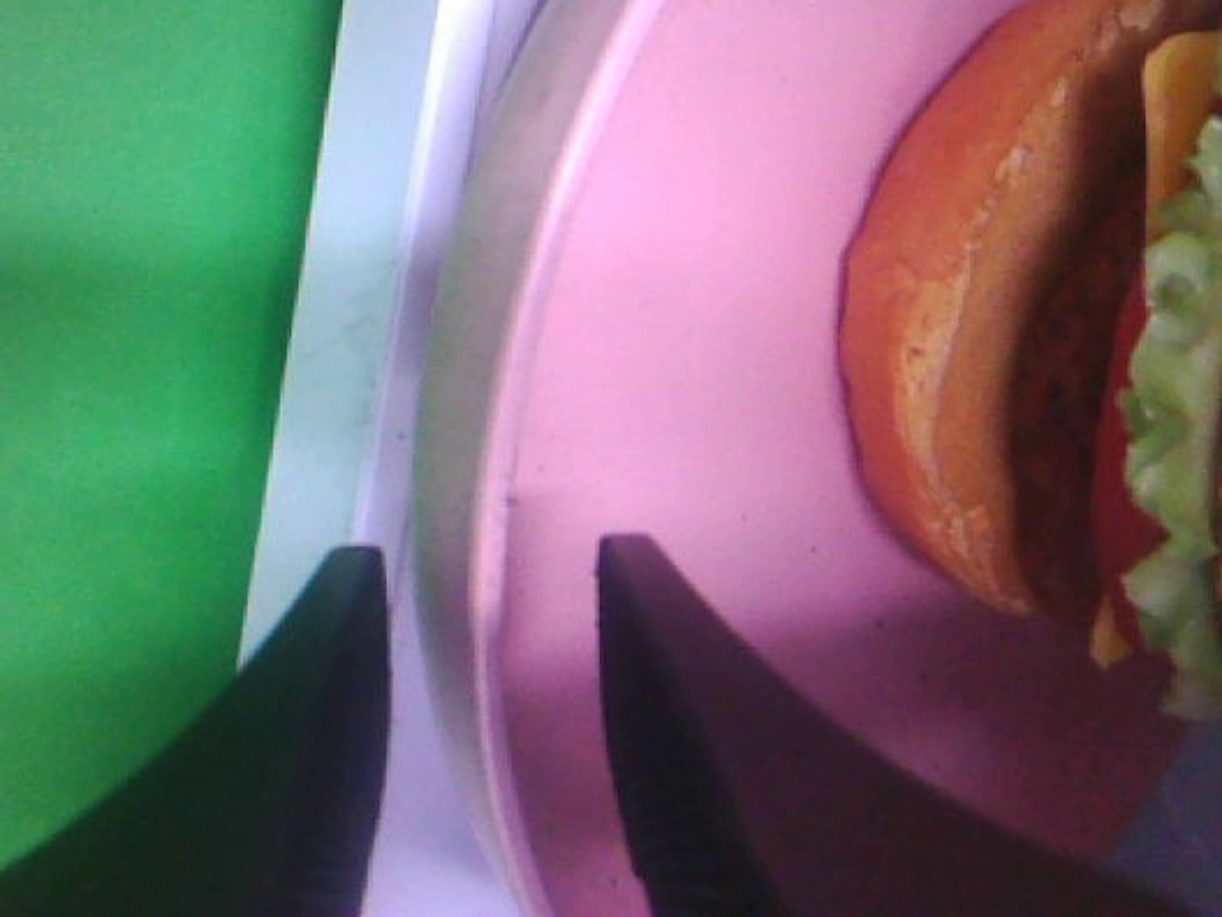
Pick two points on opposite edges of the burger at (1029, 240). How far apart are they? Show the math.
Actual size ≈ 9.6 cm
Edge pixels: (1029, 1), (1029, 612)
Size in the image = 612 - 1 = 611 px
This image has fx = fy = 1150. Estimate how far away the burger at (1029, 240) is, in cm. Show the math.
Depth = focal length * actual size / size in the image = 1150 * 9.6 / 611 = 18.1 cm
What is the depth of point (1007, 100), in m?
0.169
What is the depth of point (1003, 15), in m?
0.189
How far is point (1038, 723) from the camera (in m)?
0.219
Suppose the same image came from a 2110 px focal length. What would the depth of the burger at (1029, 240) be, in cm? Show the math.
Depth = focal length * actual size / size in the image = 2110 * 9.6 / 611 = 33.2 cm
